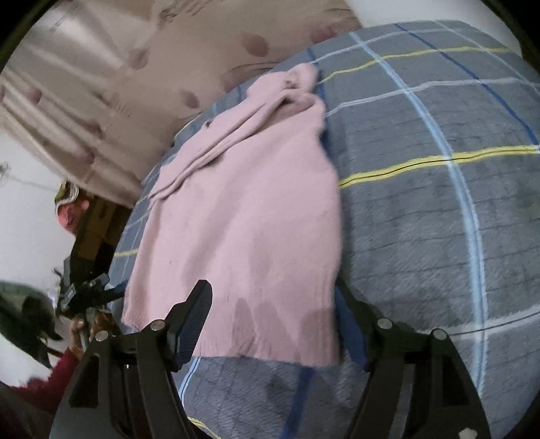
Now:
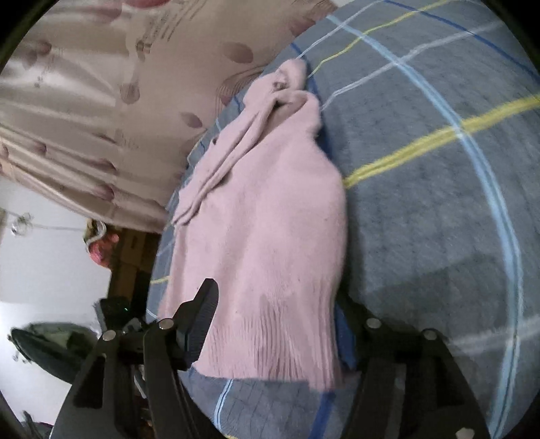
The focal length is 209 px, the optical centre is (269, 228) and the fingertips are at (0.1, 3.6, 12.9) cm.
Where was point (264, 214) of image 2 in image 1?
[253, 201]
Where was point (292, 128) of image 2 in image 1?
[295, 126]
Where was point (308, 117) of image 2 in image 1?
[313, 119]
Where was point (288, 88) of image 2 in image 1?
[299, 89]
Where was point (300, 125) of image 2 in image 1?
[304, 125]
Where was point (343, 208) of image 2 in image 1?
[337, 206]
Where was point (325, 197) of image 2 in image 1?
[320, 194]
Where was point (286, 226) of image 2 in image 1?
[276, 215]
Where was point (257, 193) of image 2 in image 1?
[248, 180]
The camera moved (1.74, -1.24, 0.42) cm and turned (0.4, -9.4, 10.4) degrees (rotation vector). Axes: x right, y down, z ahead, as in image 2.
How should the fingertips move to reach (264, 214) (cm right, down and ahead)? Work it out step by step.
In image 1: (253, 201)
Lens distortion: small
Without the rotation = (253, 201) rotated by (-0.4, 9.4, -10.4) degrees = (283, 203)
Parallax in x = 283 - 264 = 19 px
Pixels from centre = 283 - 269 = 14 px
Depth = (focal length * move right - pixels from centre * move ahead) / parallax = (209 * 1.74 - 14 * 0.42) / 19 = (363.66 - 5.88) / 19 = 357.78 / 19 = 18.8 cm
Right of the camera = (x - centre x) * depth / focal length = (264 - 269) * 18.8 / 209 = -0.4 cm
Down from the camera = (y - centre y) * depth / focal length = (214 - 228) * 18.8 / 209 = -1.3 cm
From the fingertips = (right, down, depth) - fingertips = (-0.4, -1.3, 18.8) - (0.1, 3.6, 12.9) = (-0.5, -4.9, 5.9) cm
Between the fingers? no
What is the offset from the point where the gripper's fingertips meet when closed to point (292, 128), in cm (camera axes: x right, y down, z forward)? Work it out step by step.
In image 1: (295, 126)
Lens distortion: small
Without the rotation = (295, 126) rotated by (-0.4, 9.4, -10.4) degrees = (311, 119)
Parallax in x = 311 - 292 = 19 px
Pixels from centre = 311 - 269 = 42 px
Depth = (focal length * move right - pixels from centre * move ahead) / parallax = (209 * 1.74 - 42 * 0.42) / 19 = (363.66 - 17.64) / 19 = 346.02 / 19 = 18.2 cm
Right of the camera: about 2.2 cm
Down from the camera: about -9.5 cm
From the fingertips = (right, down, depth) - fingertips = (2.2, -9.5, 18.2) - (0.1, 3.6, 12.9) = (2.1, -13.1, 5.3) cm
Between the fingers? no
